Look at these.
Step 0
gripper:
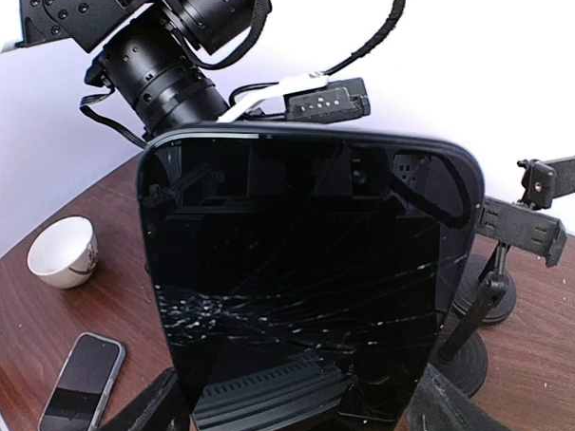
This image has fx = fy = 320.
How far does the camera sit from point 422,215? 61 mm
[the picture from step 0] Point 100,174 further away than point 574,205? Yes
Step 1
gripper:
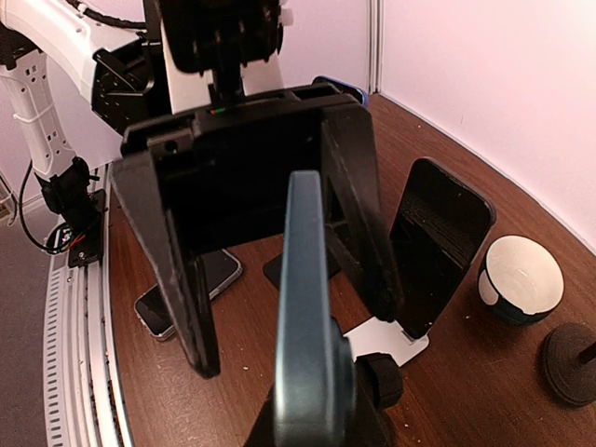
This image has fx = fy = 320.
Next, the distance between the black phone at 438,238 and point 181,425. 309 mm
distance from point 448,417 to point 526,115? 510 mm
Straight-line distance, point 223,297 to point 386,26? 751 mm
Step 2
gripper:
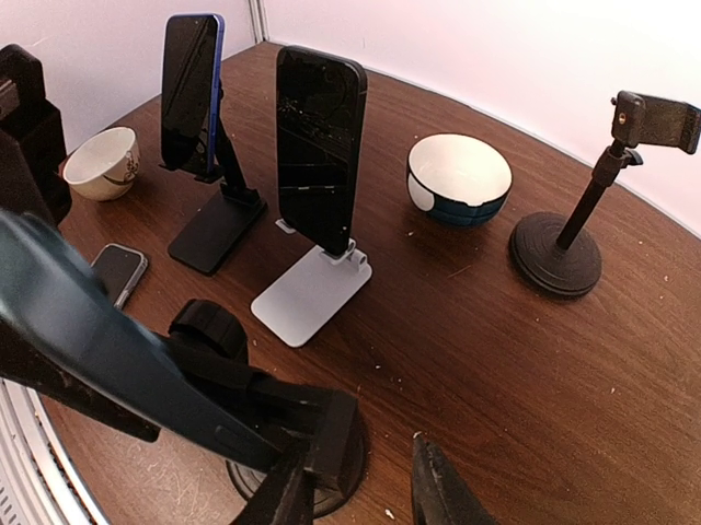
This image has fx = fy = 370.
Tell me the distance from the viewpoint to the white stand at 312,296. 344 mm
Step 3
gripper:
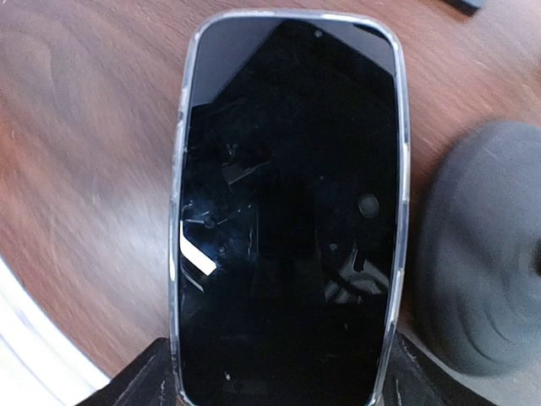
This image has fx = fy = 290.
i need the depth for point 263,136 87 mm
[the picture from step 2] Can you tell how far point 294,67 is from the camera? 209 mm
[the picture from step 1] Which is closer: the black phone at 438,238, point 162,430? The black phone at 438,238
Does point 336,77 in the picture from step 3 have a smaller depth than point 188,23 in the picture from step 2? Yes
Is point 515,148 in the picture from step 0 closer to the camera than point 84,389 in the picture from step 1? No
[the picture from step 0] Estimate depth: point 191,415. 80 mm
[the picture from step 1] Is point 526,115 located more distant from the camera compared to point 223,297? Yes
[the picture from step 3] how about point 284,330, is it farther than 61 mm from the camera Yes
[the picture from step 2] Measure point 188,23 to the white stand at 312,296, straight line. 272 mm
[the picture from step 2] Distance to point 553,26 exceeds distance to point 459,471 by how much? 142 mm
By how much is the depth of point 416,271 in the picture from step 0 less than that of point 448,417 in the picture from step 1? 192 mm
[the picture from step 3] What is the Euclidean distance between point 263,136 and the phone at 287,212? 25 mm
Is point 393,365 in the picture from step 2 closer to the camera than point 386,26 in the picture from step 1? Yes
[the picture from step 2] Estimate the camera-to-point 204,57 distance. 257 mm
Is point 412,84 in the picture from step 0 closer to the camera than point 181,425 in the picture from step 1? No
